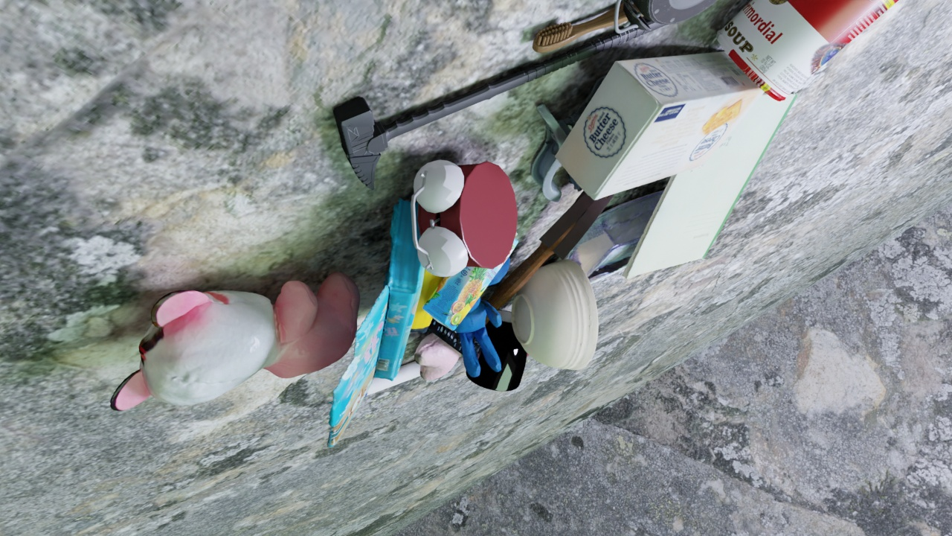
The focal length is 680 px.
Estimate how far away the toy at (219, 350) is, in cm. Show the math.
Edge pixels: (111, 407), (358, 292)
True span ~ 24.6 cm
Span in pixels = sqrt((358 - 111)**2 + (407 - 292)**2) = 272 px
Distance = focal length * true span / span in pixels = 680 * 24.6 / 272 = 61.5 cm
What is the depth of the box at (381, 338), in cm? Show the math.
Edge pixels: (409, 203), (329, 447)
True span ~ 24.8 cm
Span in pixels = sqrt((409 - 329)**2 + (447 - 203)**2) = 257 px
Distance = focal length * true span / span in pixels = 680 * 24.8 / 257 = 65.6 cm
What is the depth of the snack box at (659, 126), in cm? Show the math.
Edge pixels: (718, 51), (580, 189)
True span ~ 17.9 cm
Span in pixels = sqrt((718 - 580)**2 + (189 - 51)**2) = 195 px
Distance = focal length * true span / span in pixels = 680 * 17.9 / 195 = 62.4 cm
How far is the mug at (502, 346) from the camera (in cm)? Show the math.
Edge pixels: (503, 319), (503, 391)
True span ~ 10.5 cm
Span in pixels = 391 - 319 = 72 px
Distance = focal length * true span / span in pixels = 680 * 10.5 / 72 = 99.2 cm
